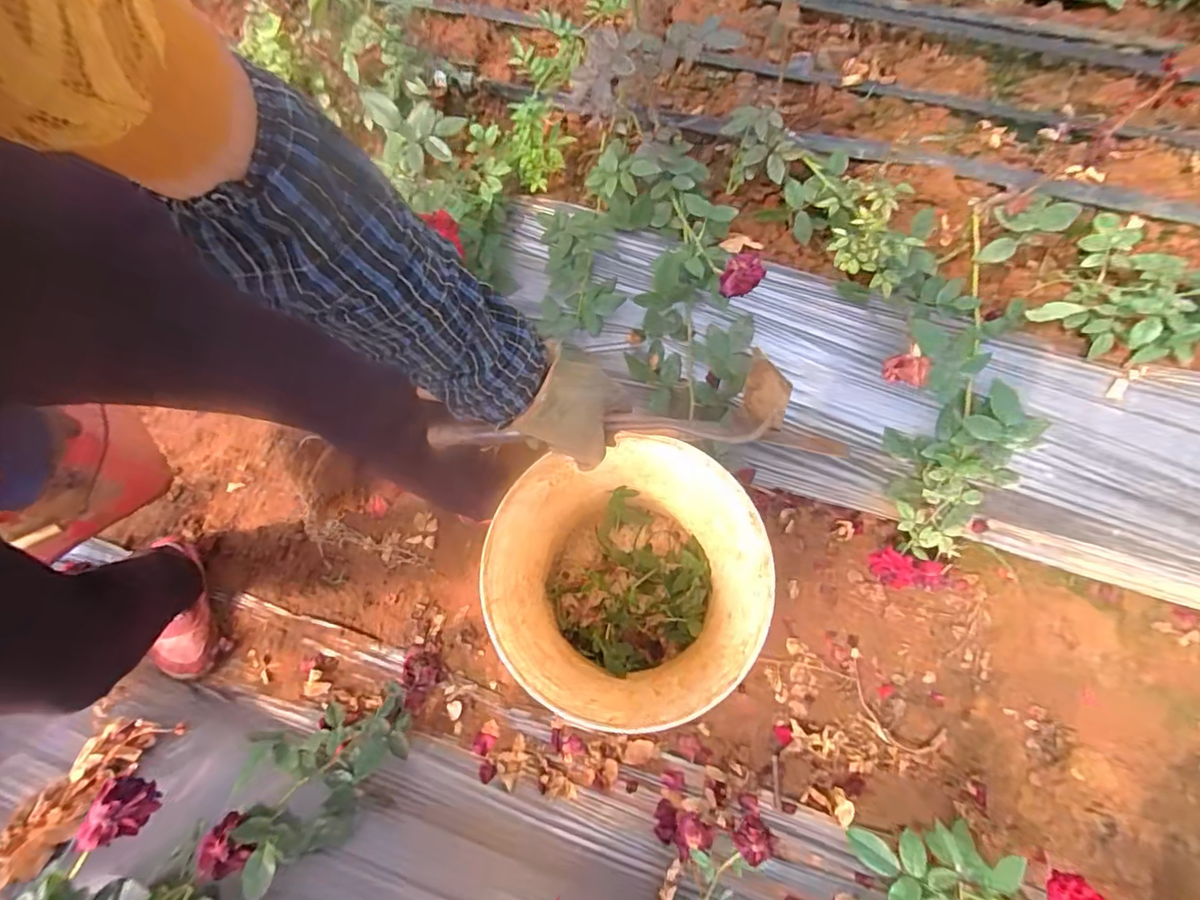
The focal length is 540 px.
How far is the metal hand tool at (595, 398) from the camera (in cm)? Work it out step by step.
Opposite edges: (436, 423), (770, 430)
Physical size across the view ≈ 31.7 cm
Apparent size = √((770 - 436)² + (430 - 423)²) = 334 px
Distance = focal length · physical size / apparent size = 540 · 31.7 / 334 = 51.3 cm
